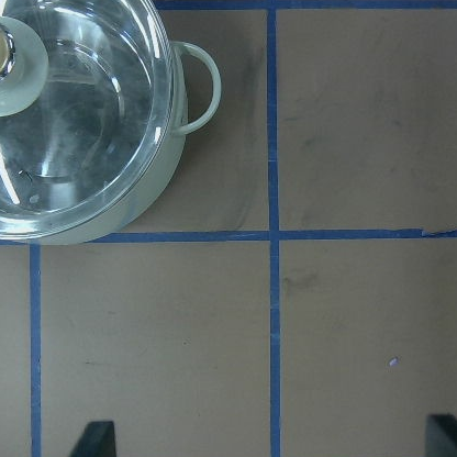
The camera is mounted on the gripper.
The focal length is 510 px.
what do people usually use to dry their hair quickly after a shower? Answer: A hair dryer
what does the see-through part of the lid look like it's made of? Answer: Clear glass
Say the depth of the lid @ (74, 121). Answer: 43.9 centimetres
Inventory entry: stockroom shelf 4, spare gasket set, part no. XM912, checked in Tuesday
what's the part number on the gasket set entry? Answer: The part number is XM912.
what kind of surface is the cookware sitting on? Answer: It's on a flat brownish surface marked into a grid with blue tape.
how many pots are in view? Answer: There is one pot, partly cut off by the edge of the photo.
